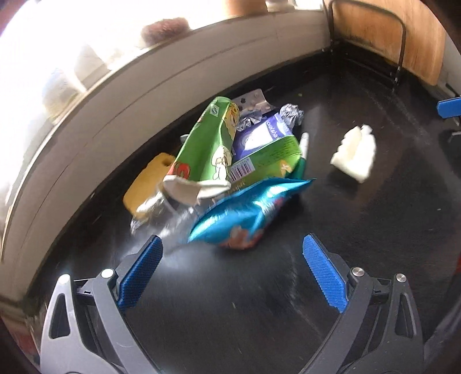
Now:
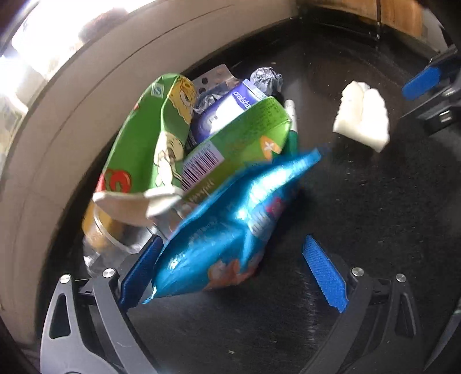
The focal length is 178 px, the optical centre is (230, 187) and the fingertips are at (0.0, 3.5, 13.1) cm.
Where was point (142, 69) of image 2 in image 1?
[198, 79]
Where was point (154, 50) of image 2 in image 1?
[208, 66]
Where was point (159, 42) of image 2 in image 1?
[213, 60]
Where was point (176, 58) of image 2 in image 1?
[225, 75]
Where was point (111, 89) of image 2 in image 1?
[170, 90]
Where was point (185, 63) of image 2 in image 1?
[231, 80]
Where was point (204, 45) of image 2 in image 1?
[248, 68]
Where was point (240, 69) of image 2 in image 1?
[273, 93]
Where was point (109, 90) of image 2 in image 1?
[169, 91]
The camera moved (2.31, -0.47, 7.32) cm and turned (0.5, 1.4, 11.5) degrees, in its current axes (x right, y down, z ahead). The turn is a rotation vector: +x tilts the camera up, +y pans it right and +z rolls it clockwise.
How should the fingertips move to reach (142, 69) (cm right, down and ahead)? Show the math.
Match in image 1: (198, 79)
Lens distortion: too large to triangulate
Estimated depth ≈ 16.7 cm
Right of the camera ≈ -11.1 cm
Down from the camera ≈ -14.8 cm
Offset = (right, down, depth) - fingertips = (-11.1, -14.8, 16.7) - (0.0, 3.5, 13.1) = (-11.1, -18.3, 3.6) cm
Would closing now pinch that exact spot? no
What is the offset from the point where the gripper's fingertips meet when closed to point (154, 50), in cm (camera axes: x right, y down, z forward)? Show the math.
Match in image 1: (208, 66)
Lens distortion: too large to triangulate
Estimated depth ≈ 16.0 cm
Right of the camera ≈ -9.8 cm
Down from the camera ≈ -17.4 cm
Offset = (right, down, depth) - fingertips = (-9.8, -17.4, 16.0) - (0.0, 3.5, 13.1) = (-9.8, -20.9, 2.9) cm
Would closing now pinch that exact spot? no
